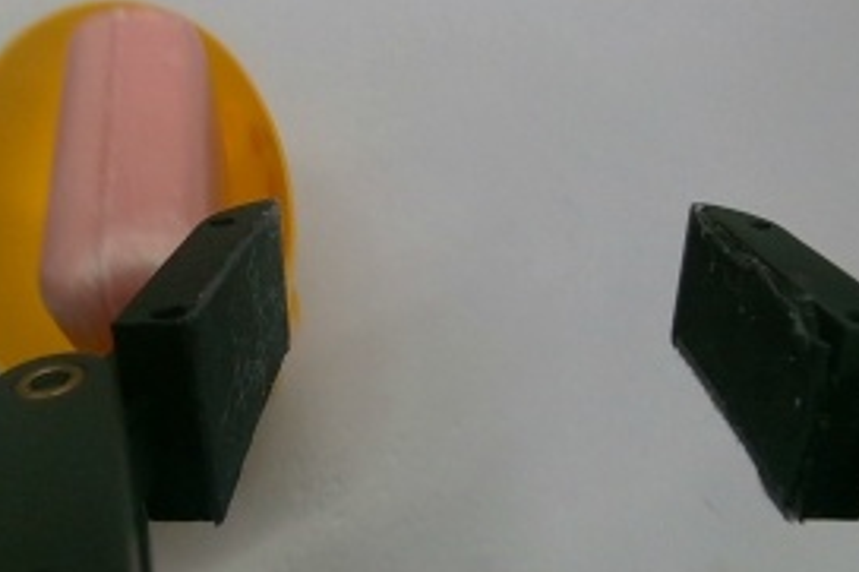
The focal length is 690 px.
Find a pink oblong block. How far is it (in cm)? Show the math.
Position in the image: (124, 153)
Opposite edges: (56, 167), (216, 187)
Size in pixels = √((216 − 56)² + (187 − 167)²) = 161 px
Real size ≈ 3.1 cm
Depth = focal length × real size ÷ size in pixels = 690 × 3.1 ÷ 161 = 13.3 cm
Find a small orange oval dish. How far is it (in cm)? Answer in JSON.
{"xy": [4, 188], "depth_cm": 16.4}
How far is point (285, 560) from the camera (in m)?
0.168
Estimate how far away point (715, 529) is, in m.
0.189
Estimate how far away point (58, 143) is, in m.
0.142
